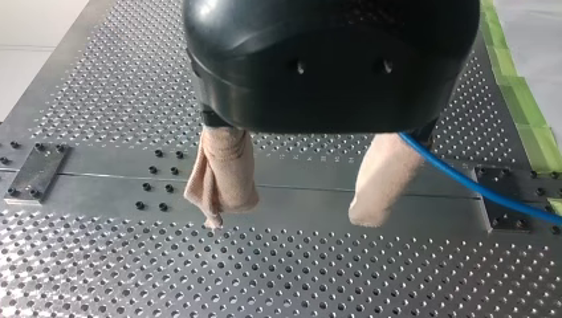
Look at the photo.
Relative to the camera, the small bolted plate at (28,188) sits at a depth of 53.4 centimeters.
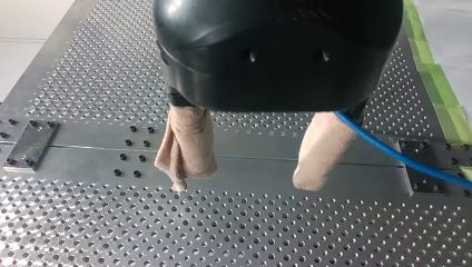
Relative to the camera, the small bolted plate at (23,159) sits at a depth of 53.2 centimeters.
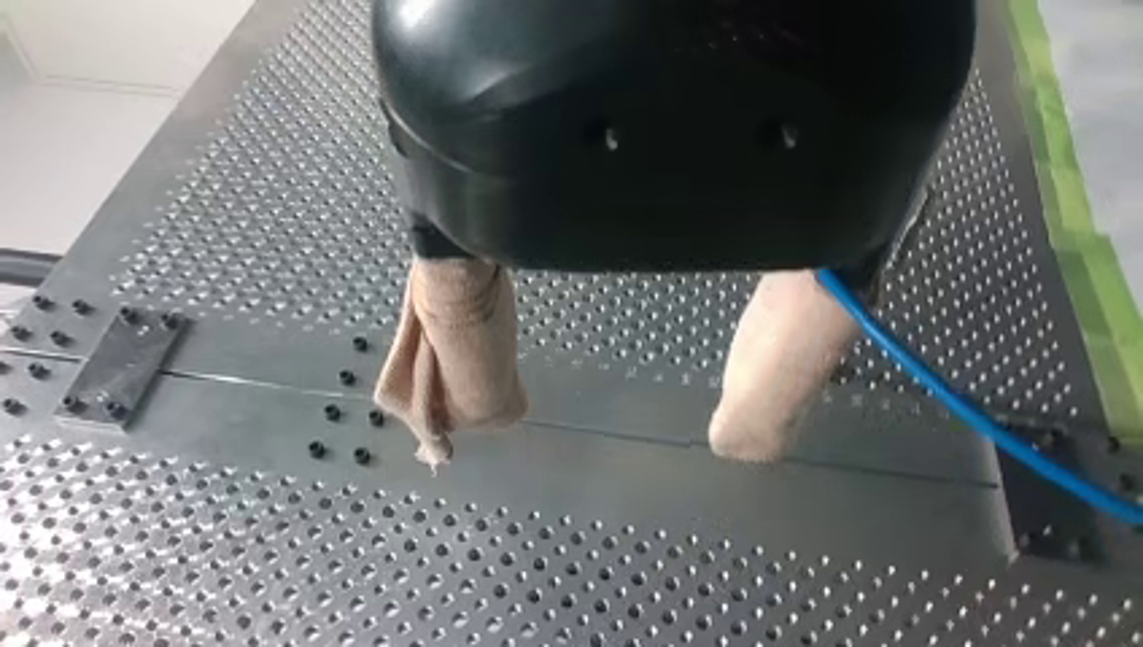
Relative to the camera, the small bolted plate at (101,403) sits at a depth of 55.1 centimeters.
